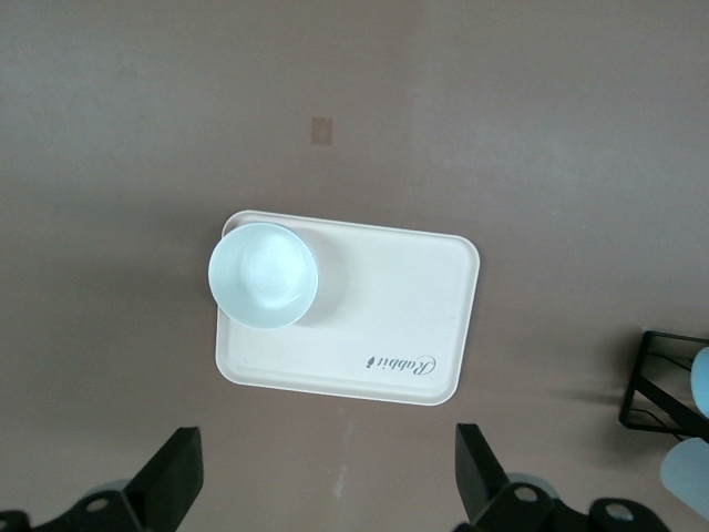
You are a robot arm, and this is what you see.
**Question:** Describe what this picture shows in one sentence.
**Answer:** A pale blue round bowl or cup sits on the left end of a white rectangular tray on a plain greyish-brown surface, with black gripper parts along the bottom edge and a black rack with light blue items at the right.

**Question:** I'd like the distance from the camera to the tray at pixel [377, 321]. (Unit: centimeters)
**Answer:** around 53.3 cm

**Question:** Camera-to-point at pixel [264, 276] range? (Unit: centimeters)
**Answer:** around 50.7 cm

**Question:** How much distance separates the camera from the point at [47, 269]? (Unit: centimeters)
**Answer:** around 52.3 cm

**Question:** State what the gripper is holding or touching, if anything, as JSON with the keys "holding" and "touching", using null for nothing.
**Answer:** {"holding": null, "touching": null}

